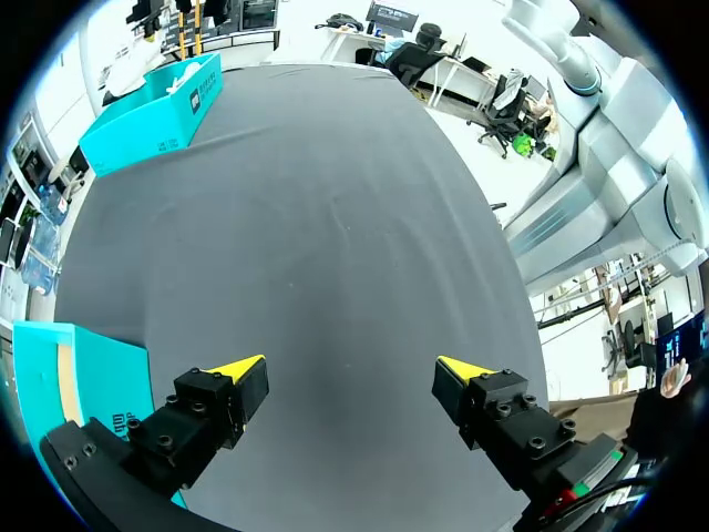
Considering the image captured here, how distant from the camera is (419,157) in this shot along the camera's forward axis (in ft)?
1.531

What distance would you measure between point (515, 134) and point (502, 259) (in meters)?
3.039

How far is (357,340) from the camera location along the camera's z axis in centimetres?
28.2

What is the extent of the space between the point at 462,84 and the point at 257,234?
13.466 feet

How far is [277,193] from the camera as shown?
0.346 metres

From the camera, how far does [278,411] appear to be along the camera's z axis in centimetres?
22.7

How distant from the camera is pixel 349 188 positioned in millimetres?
379

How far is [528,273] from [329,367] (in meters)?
0.758

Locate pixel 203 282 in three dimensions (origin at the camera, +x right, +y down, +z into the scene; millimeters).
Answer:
(-198, 14, 266)

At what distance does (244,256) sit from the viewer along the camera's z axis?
293 mm

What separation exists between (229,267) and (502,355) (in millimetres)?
440

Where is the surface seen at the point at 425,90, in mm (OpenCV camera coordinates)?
(1091, -2701, 2589)

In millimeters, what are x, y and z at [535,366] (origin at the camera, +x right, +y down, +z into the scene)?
(351, 182, 320)

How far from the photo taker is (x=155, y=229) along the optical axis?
0.273m

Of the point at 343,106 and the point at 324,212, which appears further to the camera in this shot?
the point at 343,106

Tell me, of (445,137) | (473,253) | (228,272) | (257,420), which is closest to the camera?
(257,420)

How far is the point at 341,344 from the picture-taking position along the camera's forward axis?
27.6 centimetres

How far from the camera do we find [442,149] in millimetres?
512

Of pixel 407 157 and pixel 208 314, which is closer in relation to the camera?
pixel 208 314

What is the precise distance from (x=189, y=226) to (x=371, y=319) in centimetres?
30.3

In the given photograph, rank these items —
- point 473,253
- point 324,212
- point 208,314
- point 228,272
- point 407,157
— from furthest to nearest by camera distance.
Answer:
1. point 407,157
2. point 473,253
3. point 324,212
4. point 228,272
5. point 208,314

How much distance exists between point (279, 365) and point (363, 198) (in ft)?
0.928

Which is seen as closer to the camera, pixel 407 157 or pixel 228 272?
pixel 228 272
